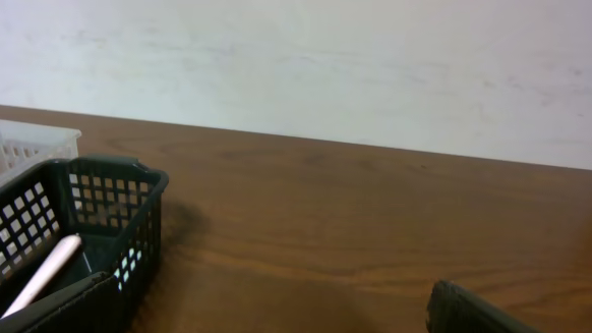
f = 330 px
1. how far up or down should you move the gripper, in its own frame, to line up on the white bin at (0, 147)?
1.8 in down
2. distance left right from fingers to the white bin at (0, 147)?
12.1 in left
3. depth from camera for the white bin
About 14.5 in
